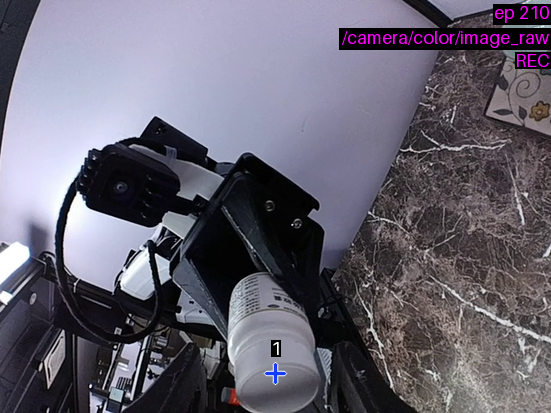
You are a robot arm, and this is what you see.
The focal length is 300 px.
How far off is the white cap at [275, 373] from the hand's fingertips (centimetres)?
1.4cm

